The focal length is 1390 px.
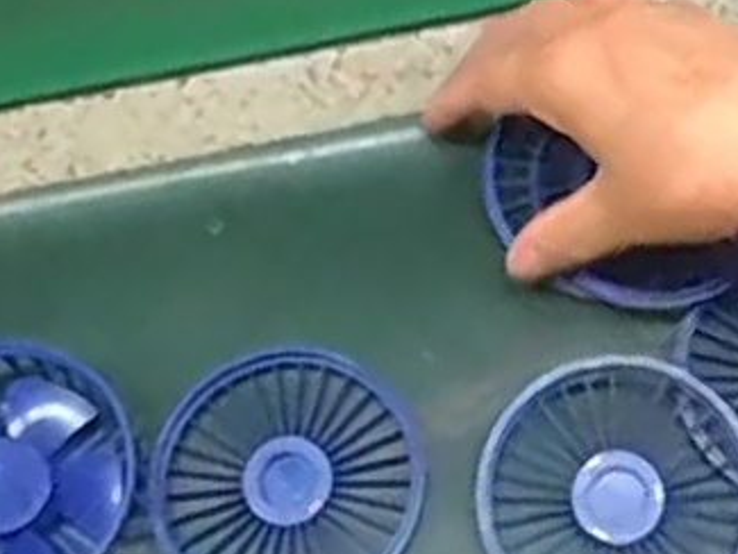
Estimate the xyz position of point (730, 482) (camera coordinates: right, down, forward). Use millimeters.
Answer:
(118, 67, 446)

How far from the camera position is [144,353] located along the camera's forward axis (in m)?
0.490

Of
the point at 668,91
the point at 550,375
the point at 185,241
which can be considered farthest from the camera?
the point at 185,241

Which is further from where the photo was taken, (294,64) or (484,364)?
(294,64)

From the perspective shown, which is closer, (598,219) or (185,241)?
(598,219)

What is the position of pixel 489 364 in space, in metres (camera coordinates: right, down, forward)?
(0.041, 0.030, 0.473)

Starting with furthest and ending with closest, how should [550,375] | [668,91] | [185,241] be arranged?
[185,241], [550,375], [668,91]

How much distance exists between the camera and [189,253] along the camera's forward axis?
19.61 inches

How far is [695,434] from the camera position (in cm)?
45.2

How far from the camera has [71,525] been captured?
1.489 feet

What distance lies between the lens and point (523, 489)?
0.451 metres

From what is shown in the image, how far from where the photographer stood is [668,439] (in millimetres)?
453

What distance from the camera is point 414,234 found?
489mm

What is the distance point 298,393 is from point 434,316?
0.178 feet

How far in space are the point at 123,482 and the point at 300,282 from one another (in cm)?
9.2

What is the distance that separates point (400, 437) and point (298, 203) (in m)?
0.094

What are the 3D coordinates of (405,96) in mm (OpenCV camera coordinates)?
(14, -67, 515)

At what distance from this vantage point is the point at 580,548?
445 millimetres

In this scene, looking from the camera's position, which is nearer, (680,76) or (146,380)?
(680,76)

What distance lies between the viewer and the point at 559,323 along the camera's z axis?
47.3cm

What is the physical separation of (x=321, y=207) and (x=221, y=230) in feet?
0.119

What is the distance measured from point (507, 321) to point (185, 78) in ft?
0.509

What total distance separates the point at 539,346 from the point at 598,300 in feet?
0.085
